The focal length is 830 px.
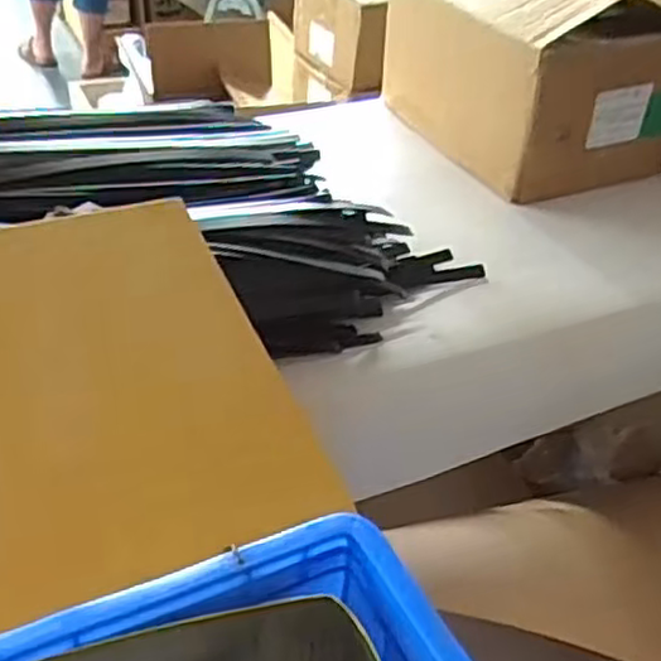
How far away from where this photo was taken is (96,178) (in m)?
0.894

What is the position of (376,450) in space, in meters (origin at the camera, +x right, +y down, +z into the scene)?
(0.047, 0.122, 0.833)

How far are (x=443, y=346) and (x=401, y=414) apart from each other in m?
0.081

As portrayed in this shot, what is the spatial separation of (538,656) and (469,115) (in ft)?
2.696

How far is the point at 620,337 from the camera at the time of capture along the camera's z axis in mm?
907

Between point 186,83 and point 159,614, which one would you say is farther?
point 186,83

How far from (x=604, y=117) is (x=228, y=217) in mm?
529

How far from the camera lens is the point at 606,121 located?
3.484ft

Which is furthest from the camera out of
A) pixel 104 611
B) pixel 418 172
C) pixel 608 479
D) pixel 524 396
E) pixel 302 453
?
pixel 608 479

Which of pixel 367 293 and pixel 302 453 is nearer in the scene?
pixel 302 453

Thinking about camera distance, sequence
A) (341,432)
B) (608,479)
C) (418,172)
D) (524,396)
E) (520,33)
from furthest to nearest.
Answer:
1. (608,479)
2. (418,172)
3. (520,33)
4. (524,396)
5. (341,432)

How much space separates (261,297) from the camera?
0.997 meters

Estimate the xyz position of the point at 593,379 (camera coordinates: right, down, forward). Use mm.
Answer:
(293, 55, 926)

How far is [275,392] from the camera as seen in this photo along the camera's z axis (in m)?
0.635

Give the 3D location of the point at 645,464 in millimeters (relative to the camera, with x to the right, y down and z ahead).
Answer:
(576, 246, 1504)

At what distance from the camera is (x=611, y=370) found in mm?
932

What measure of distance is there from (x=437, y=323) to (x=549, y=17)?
0.415 metres

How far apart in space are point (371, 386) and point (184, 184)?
287 mm

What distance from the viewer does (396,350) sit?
82.5cm

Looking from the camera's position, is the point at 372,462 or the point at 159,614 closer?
the point at 159,614

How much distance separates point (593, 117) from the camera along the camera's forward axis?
1.054 meters

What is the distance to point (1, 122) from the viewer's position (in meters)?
0.983

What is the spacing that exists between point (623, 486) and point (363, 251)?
2.912 feet
